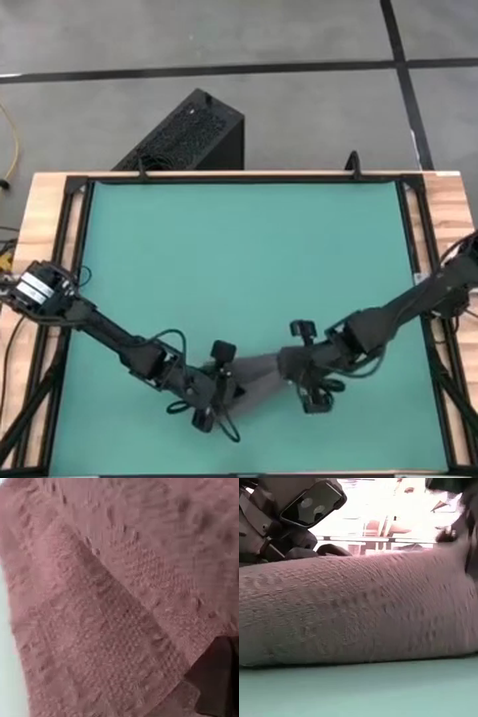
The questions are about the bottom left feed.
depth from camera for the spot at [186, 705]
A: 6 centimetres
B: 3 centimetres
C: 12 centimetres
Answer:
A
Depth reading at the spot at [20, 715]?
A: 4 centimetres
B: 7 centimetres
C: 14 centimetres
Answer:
C
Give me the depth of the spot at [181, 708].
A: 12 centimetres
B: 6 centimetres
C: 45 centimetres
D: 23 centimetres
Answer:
B
